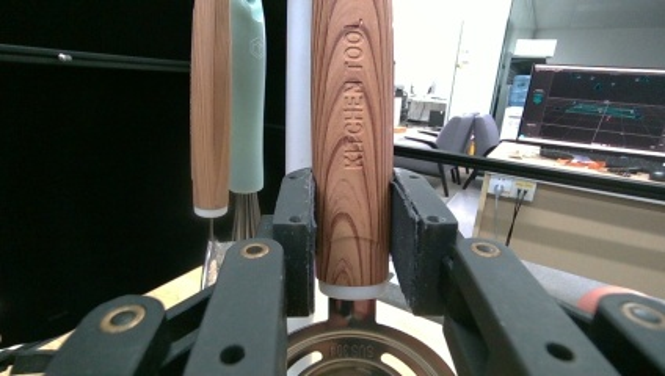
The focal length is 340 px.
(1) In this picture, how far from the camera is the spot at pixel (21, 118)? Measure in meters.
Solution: 0.892 m
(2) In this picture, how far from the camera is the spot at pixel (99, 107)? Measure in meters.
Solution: 1.035 m
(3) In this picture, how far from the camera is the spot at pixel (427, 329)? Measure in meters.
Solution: 0.523 m
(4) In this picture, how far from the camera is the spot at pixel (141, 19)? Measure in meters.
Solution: 1.073 m
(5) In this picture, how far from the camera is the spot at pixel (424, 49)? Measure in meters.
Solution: 4.489 m
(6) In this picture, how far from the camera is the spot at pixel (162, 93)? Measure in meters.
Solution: 1.184 m
